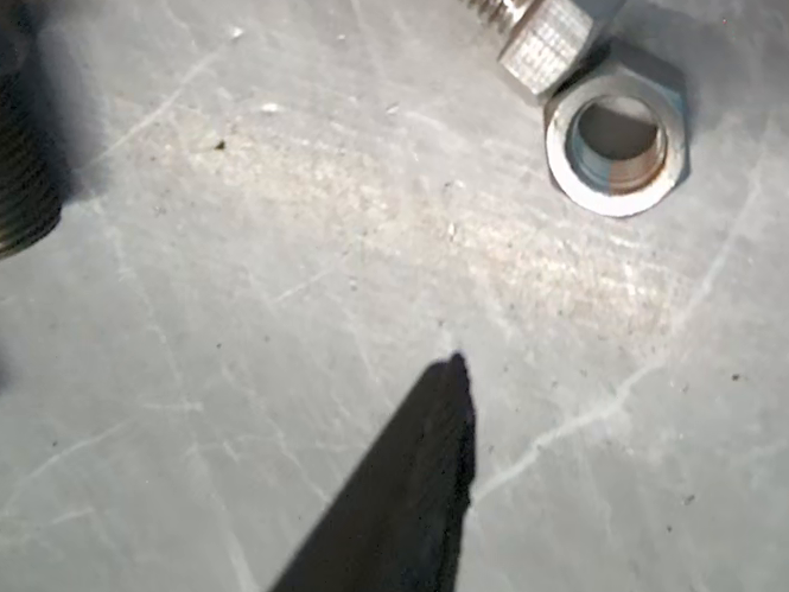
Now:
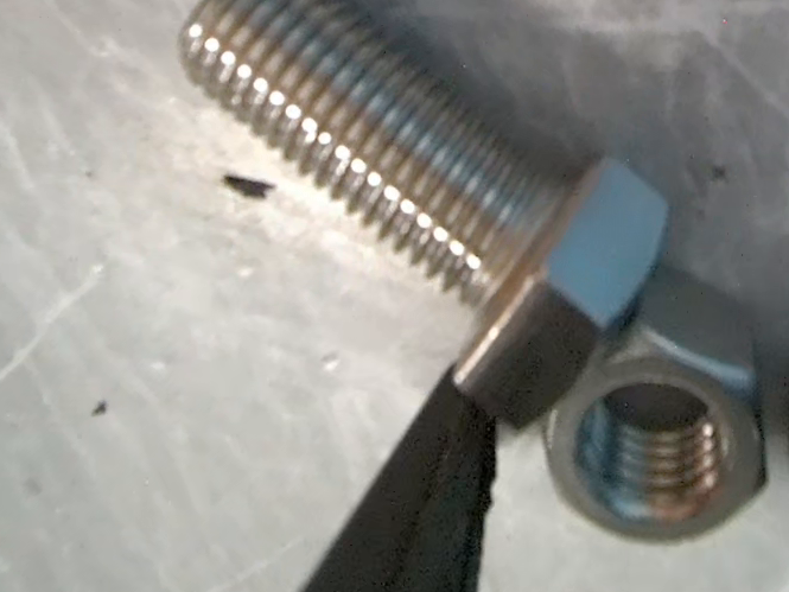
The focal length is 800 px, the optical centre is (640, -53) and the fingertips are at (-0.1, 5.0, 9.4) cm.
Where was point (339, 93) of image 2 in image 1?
out of view
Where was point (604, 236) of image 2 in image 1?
out of view
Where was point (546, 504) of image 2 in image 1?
[538, 214]
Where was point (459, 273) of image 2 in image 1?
[498, 9]
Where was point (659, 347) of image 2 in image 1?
[625, 74]
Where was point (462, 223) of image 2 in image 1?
out of view
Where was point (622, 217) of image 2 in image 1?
out of view
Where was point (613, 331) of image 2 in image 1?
[595, 58]
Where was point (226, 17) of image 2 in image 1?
out of view
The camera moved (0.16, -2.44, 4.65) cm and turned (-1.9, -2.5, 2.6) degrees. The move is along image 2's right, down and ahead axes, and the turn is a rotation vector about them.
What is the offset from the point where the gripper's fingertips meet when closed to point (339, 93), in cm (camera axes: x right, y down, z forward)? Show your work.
In image 1: out of view, so can't triangulate
Depth ~ 7.8 cm
Right of the camera = (x - centre x) * depth / focal length = (339 - 640) * 7.8 / 800 = -2.9 cm
Down from the camera = (y - centre y) * depth / focal length = (93 - (-53)) * 7.8 / 800 = 1.4 cm
Offset = (right, down, depth) - fingertips = (-2.9, 1.4, 7.8) - (-0.1, 5.0, 9.4) = (-2.8, -3.6, -1.6) cm
Between the fingers? no
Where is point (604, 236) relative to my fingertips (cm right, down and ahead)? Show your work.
In image 1: out of view, so can't triangulate
Depth ~ 7.6 cm
Right of the camera ~ -0.3 cm
Down from the camera ~ 2.6 cm
Offset = (right, down, depth) - fingertips = (-0.3, 2.6, 7.6) - (-0.1, 5.0, 9.4) = (-0.2, -2.4, -1.8) cm
Between the fingers? no
